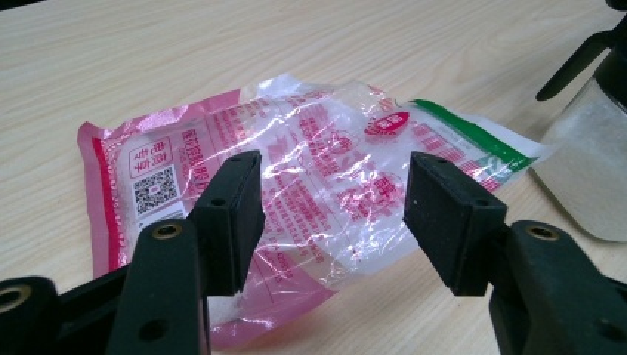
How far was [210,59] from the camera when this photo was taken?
280mm

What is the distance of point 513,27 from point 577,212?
0.236m

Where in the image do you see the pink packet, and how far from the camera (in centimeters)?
(311, 148), 18.8 centimeters

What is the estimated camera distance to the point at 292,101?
20.4cm

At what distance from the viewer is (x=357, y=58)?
0.287 m

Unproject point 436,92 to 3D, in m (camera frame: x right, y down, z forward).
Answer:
(0.100, -0.069, 0.260)

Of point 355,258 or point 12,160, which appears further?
point 12,160

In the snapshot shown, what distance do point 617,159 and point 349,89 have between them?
0.484ft

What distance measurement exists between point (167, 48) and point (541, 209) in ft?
1.047

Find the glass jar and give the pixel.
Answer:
(592, 170)

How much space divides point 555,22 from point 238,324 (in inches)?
16.38

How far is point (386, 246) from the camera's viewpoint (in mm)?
150

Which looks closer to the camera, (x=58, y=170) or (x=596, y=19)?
(x=58, y=170)

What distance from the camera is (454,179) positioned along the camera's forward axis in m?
0.088

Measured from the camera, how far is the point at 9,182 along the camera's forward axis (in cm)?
19.6

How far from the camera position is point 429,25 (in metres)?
0.325

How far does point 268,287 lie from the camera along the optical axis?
145 mm

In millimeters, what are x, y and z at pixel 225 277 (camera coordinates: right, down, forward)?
(-21, 24, 78)
